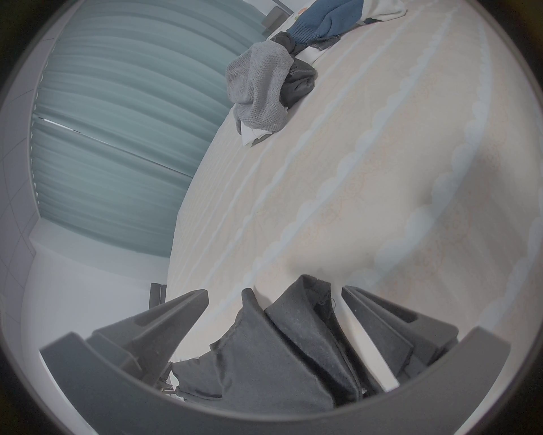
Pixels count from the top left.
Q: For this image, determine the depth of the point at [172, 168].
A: 125.1cm.
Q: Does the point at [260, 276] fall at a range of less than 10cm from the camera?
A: No.
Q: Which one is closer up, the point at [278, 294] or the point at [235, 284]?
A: The point at [278, 294].
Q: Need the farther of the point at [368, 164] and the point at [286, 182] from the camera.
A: The point at [286, 182].
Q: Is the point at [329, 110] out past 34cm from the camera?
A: No.
